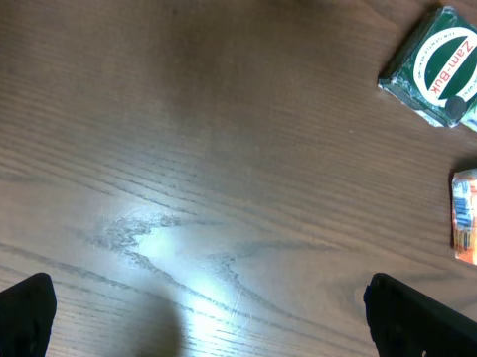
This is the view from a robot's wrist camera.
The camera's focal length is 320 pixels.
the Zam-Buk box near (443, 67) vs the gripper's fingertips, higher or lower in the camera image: Higher.
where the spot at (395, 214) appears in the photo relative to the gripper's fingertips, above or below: Above.
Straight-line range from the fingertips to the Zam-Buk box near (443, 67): 10 in.
